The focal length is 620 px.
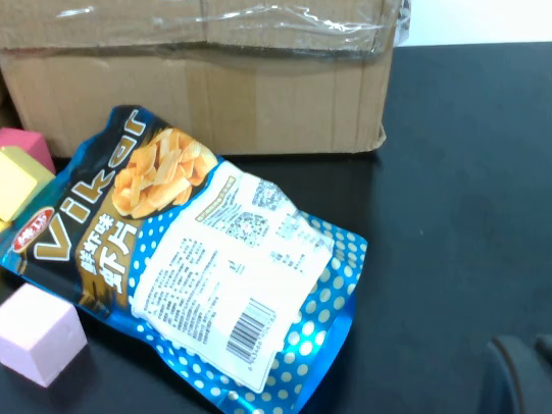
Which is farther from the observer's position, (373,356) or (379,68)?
(379,68)

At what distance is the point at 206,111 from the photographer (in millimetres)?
493

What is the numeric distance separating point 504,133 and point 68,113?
36.8 centimetres

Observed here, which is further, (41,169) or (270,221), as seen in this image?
(41,169)

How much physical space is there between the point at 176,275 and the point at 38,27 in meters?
0.23

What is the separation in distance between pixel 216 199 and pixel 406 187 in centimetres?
19.7

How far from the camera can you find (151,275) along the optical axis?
0.34 meters

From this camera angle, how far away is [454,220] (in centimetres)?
45.9

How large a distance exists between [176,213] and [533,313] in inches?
9.13

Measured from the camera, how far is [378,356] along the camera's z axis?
1.200 ft

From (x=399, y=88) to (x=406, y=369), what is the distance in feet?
1.07

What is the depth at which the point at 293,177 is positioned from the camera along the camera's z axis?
49.8cm

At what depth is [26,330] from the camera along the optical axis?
0.34 meters

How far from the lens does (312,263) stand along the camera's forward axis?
0.31 metres

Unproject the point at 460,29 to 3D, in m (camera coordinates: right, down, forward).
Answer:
(0.202, -0.195, 0.683)

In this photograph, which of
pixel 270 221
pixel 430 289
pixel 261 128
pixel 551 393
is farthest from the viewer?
pixel 261 128

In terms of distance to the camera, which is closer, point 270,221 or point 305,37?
point 270,221

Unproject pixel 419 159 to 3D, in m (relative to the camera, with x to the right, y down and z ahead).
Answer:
(0.120, -0.040, 0.518)

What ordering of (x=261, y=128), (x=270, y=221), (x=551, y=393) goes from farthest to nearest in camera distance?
(x=261, y=128) → (x=270, y=221) → (x=551, y=393)

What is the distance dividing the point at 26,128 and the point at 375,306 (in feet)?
1.02

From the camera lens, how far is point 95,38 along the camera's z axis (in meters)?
0.45

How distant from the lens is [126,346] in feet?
1.21

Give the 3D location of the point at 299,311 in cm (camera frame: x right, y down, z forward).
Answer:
(1.1, 5.1, 30.2)
